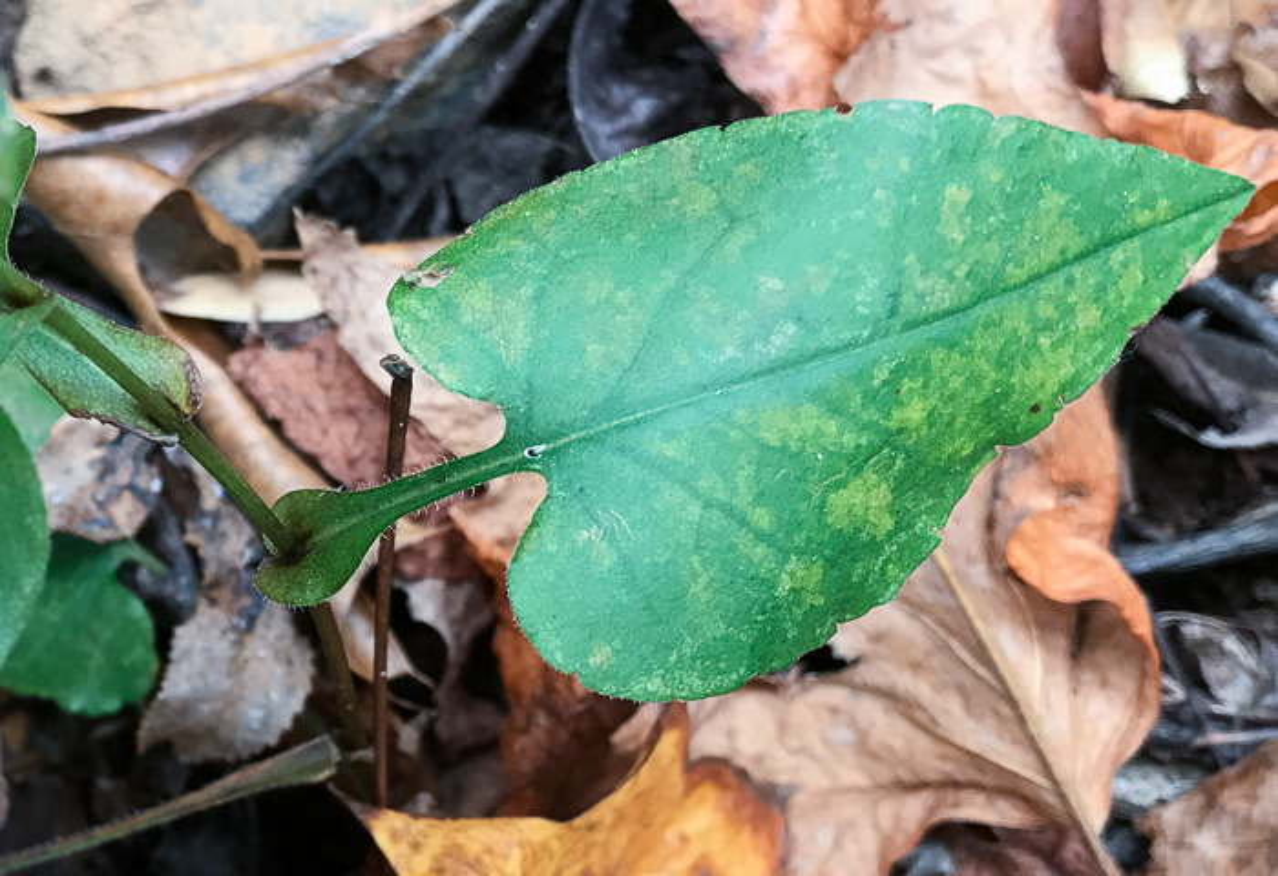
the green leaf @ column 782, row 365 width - 0.045 m.
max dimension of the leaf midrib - 0.069 m.
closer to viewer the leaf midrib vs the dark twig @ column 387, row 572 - The leaf midrib.
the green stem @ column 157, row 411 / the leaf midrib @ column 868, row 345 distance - 0.063 m.
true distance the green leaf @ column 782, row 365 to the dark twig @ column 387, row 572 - 0.057 m.
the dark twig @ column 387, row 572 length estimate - 0.046 m.
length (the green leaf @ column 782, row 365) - 0.094 m.
